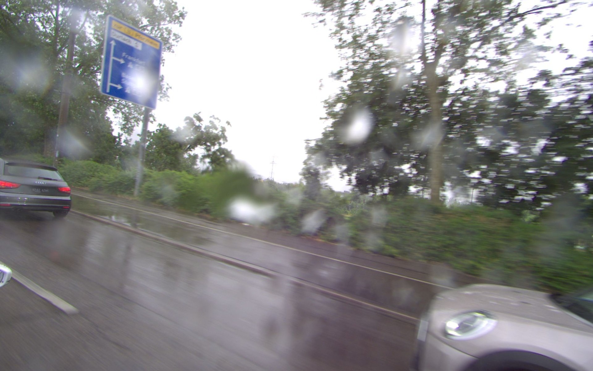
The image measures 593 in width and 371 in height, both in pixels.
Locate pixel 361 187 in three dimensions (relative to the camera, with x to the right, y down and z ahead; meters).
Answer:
(2.79, -0.26, 13.37)

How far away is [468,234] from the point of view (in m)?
7.96

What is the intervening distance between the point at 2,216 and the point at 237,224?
20.4ft

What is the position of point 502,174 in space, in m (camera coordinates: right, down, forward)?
(6.79, -0.63, 10.13)

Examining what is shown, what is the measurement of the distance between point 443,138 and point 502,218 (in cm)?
308

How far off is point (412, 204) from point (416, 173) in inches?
229

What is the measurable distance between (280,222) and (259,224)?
3.57 feet

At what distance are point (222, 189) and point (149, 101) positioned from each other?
21.3 ft

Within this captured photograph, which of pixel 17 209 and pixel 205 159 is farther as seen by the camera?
pixel 205 159

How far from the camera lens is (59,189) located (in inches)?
297

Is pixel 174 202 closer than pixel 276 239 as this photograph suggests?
No

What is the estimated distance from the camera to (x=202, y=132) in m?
24.9

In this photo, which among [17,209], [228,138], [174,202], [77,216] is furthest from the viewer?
[228,138]

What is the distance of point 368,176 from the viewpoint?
12.5m

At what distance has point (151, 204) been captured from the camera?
14.1 meters

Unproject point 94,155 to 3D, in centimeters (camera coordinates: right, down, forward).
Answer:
(-1676, -300, 2516)

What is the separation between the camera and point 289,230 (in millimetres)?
10565

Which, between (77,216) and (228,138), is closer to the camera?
(77,216)

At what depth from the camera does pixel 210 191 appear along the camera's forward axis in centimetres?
1297

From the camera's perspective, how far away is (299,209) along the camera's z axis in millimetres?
10577

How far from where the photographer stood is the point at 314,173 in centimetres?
1763

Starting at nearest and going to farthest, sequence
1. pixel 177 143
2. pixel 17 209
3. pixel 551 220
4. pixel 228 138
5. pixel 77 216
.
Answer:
pixel 17 209 → pixel 77 216 → pixel 551 220 → pixel 177 143 → pixel 228 138

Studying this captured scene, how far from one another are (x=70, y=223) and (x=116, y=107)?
1970 cm
